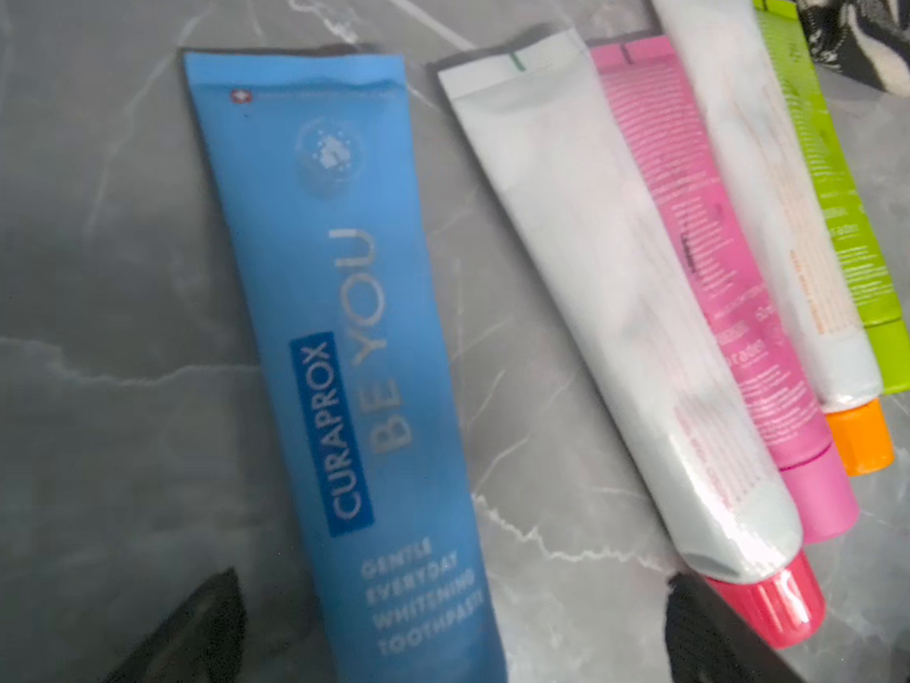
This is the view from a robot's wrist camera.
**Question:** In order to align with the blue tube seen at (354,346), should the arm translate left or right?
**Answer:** left

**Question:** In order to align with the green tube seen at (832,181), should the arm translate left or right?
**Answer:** right

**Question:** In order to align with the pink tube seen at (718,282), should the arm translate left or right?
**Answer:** right

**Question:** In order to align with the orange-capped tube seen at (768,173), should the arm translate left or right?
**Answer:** right

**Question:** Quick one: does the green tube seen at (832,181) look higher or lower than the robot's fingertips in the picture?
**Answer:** higher

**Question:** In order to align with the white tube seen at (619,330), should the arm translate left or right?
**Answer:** right

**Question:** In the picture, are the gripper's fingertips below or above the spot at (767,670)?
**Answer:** above

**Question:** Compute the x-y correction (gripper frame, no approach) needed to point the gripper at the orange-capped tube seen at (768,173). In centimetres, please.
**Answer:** right by 9.5 centimetres, then up by 4.4 centimetres

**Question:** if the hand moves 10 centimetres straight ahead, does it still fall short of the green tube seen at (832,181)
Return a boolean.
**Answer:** true

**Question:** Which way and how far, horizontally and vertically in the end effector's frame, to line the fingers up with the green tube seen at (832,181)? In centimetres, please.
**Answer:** right by 13.0 centimetres, then up by 3.7 centimetres

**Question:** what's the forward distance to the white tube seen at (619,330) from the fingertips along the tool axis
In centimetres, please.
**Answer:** approximately 5.2 centimetres

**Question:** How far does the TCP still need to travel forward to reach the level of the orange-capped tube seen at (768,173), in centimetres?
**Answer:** approximately 10.5 centimetres

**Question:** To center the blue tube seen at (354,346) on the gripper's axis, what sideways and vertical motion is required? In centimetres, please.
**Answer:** left by 2.1 centimetres, then up by 3.6 centimetres

